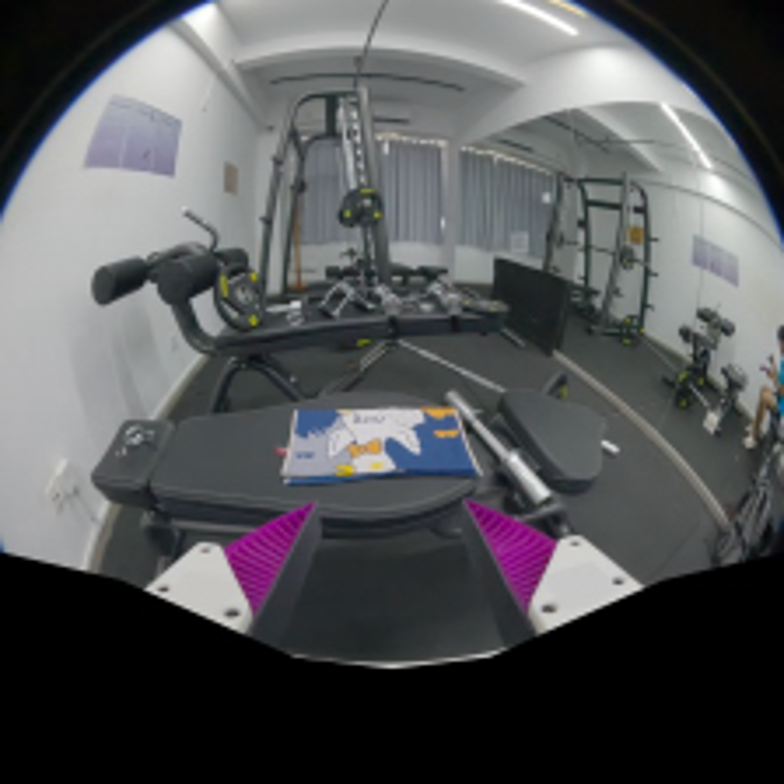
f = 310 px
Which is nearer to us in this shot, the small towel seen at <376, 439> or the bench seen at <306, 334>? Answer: small towel
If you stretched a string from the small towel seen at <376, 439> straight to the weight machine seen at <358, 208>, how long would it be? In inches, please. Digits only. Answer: 79.9
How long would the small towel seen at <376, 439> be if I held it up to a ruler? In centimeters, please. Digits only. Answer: 35.7
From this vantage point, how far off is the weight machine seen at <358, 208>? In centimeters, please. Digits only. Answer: 199.5
